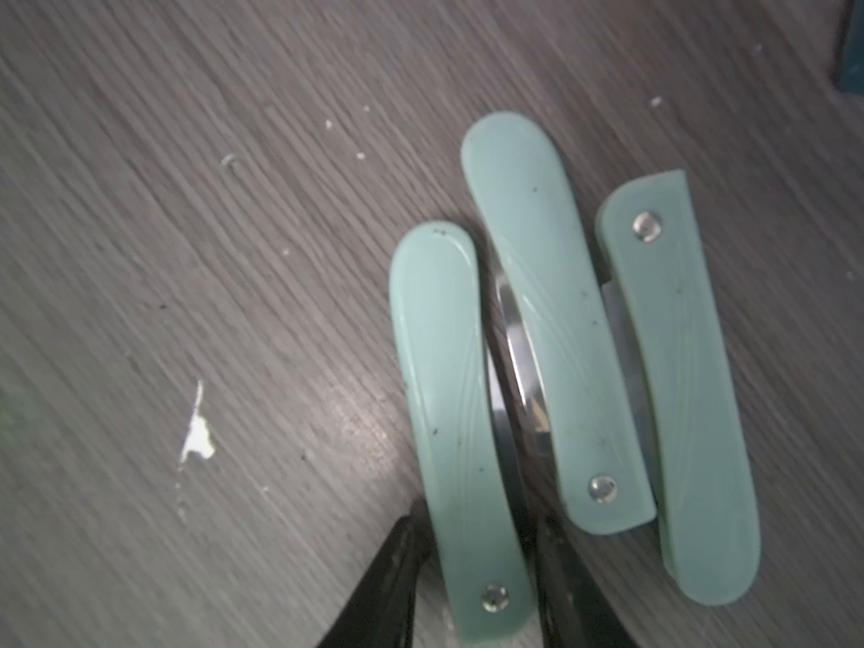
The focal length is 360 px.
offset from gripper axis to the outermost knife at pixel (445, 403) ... Left 10 mm, then up 36 mm
